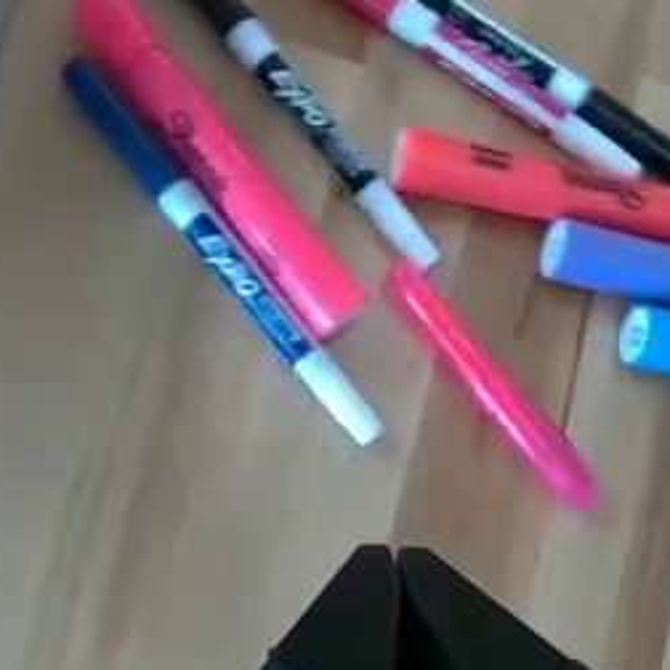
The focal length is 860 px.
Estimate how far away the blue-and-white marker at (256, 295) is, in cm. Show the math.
True size ≈ 13.5 cm
Edges: (69, 62), (372, 440)
Size in the image = sqrt((372 - 69)^2 + (440 - 62)^2) = 484 px
Distance from the camera = focal length * true size / size in the image = 860 * 13.5 / 484 = 24.0 cm
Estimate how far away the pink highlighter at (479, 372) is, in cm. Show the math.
True size ≈ 8.9 cm
Edges: (390, 271), (594, 502)
Size in the image = sqrt((594 - 390)^2 + (502 - 271)^2) = 308 px
Distance from the camera = focal length * true size / size in the image = 860 * 8.9 / 308 = 24.9 cm
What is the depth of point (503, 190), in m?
0.25
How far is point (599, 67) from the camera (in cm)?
27.8
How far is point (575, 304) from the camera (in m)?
0.26
